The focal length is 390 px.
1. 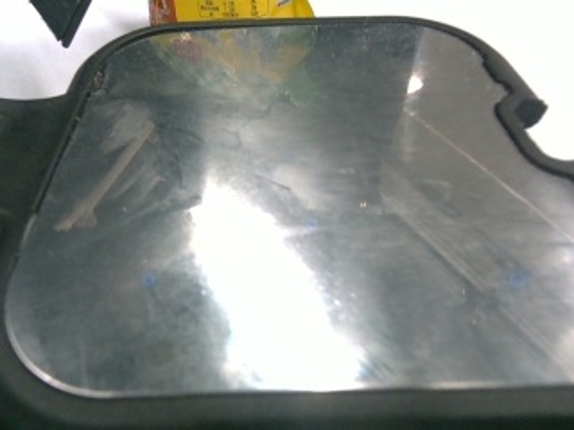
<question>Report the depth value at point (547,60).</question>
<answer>approx. 235 millimeters</answer>
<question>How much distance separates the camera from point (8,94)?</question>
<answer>approx. 196 millimeters</answer>
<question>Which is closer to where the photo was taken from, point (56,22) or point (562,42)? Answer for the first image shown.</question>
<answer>point (56,22)</answer>
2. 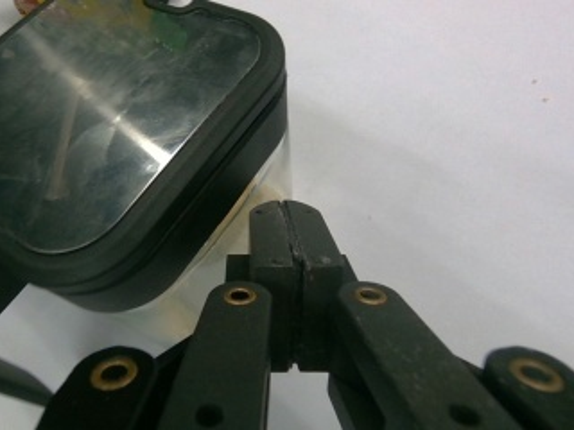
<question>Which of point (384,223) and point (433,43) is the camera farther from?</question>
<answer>point (433,43)</answer>
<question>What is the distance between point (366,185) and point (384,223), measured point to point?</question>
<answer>approx. 19 millimeters</answer>
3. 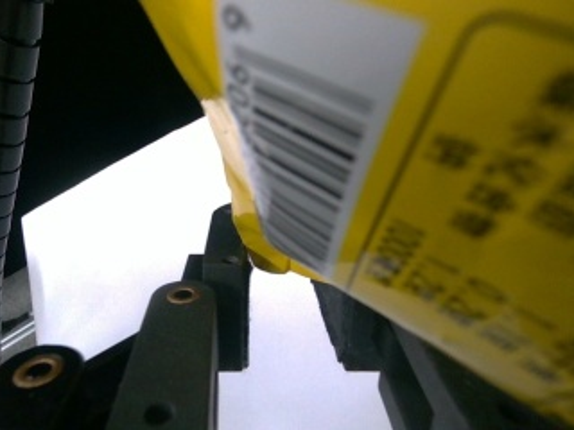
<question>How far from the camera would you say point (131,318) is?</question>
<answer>approx. 260 millimeters</answer>
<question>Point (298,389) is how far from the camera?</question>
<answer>approx. 204 millimeters</answer>
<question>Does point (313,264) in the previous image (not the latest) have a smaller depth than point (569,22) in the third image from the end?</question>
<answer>yep</answer>
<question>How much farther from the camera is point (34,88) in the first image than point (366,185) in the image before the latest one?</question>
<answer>32 millimeters</answer>
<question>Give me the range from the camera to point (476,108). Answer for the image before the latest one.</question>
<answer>approx. 184 millimeters</answer>
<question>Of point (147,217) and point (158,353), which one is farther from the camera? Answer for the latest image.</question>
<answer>point (147,217)</answer>
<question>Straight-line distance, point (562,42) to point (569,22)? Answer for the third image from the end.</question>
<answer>approx. 29 millimeters</answer>
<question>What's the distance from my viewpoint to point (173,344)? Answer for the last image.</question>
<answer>approx. 62 millimeters</answer>
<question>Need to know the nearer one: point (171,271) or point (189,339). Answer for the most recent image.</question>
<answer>point (189,339)</answer>
